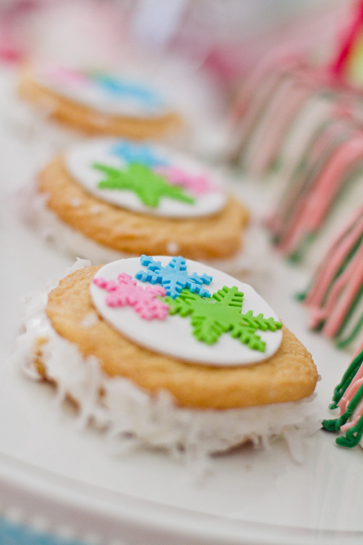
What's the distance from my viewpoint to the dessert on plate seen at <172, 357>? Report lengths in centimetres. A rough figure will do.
20 cm

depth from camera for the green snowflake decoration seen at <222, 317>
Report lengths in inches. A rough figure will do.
8 in

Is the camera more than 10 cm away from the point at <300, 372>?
yes

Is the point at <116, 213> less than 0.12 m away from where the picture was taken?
no

